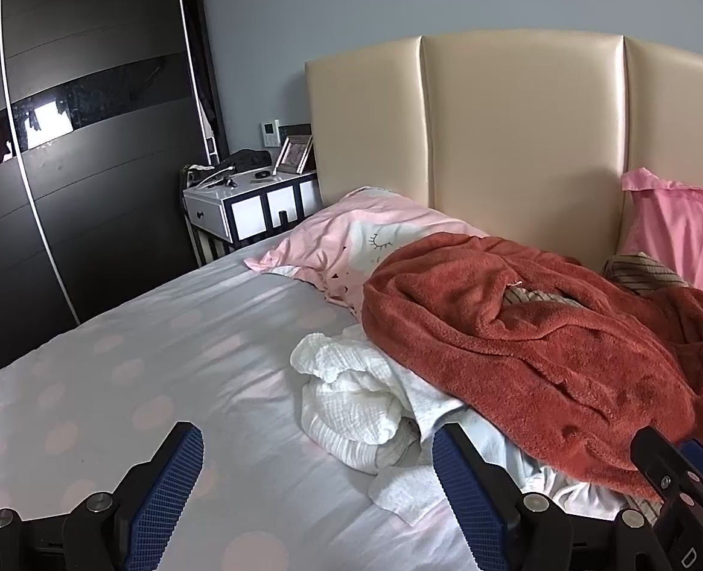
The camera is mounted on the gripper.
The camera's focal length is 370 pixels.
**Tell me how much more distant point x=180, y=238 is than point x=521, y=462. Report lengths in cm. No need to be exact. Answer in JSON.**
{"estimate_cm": 160}

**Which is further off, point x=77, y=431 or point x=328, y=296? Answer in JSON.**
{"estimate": "point x=328, y=296"}

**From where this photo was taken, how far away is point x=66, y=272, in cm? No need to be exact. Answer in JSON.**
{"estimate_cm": 151}

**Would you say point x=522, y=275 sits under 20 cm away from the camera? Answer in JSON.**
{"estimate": false}

